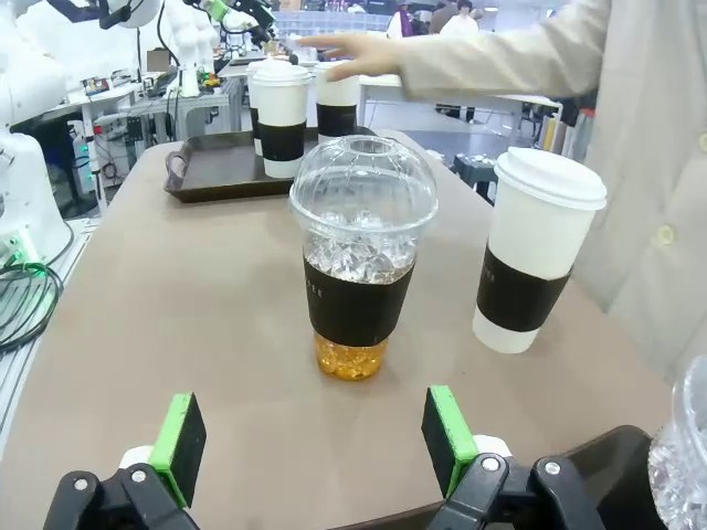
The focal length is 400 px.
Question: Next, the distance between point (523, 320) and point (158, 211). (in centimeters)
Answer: 49.6 cm

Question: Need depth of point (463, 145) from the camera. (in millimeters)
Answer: That's 3942 mm.

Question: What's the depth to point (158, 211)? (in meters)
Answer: 0.531 m from the camera.

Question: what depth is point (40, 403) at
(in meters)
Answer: Looks like 0.249 m.

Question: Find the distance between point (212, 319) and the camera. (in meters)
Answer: Estimated at 0.354 m.

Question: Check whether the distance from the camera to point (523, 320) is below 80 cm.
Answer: Yes.

